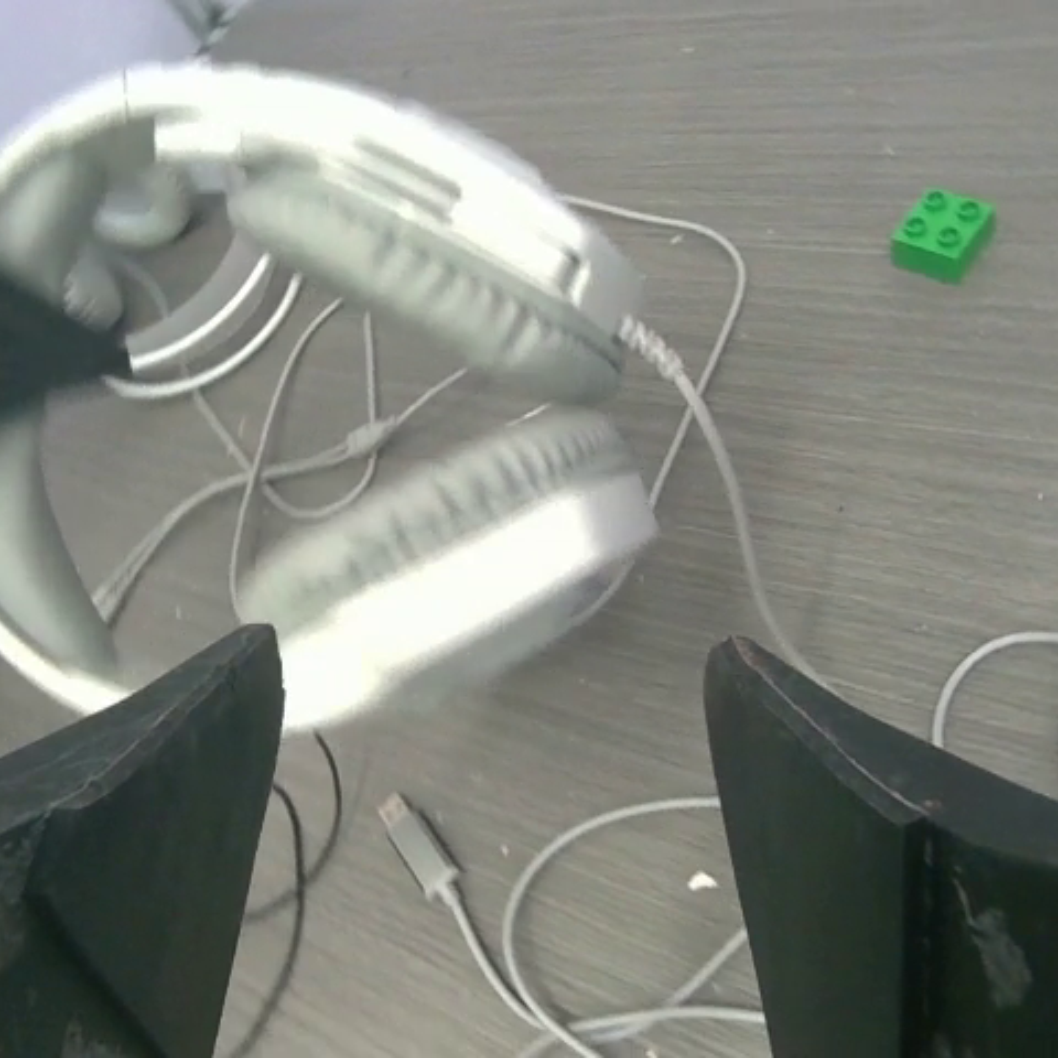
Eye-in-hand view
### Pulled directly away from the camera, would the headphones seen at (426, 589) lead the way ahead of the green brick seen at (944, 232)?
no

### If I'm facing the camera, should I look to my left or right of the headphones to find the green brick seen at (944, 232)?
left

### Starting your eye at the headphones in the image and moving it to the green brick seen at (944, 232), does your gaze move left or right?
right

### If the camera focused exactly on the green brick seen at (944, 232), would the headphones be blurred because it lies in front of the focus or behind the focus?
in front of the focus

